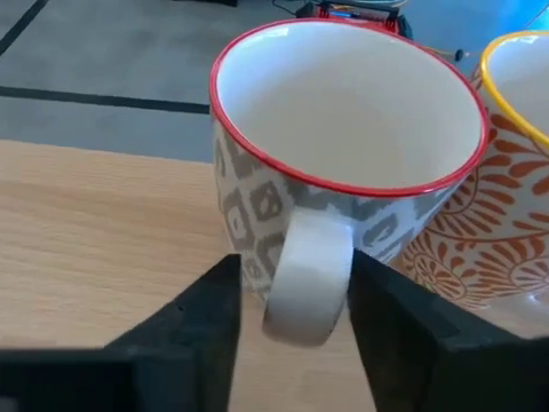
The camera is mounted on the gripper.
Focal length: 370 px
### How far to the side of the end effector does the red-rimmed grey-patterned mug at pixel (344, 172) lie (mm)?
23 right

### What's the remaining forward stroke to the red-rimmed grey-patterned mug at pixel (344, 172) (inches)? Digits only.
2

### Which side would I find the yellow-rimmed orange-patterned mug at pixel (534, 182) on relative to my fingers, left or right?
right

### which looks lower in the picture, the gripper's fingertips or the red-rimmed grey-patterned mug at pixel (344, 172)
the gripper's fingertips

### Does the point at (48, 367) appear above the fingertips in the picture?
no

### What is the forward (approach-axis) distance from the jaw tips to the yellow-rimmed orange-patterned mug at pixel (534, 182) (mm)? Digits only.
10

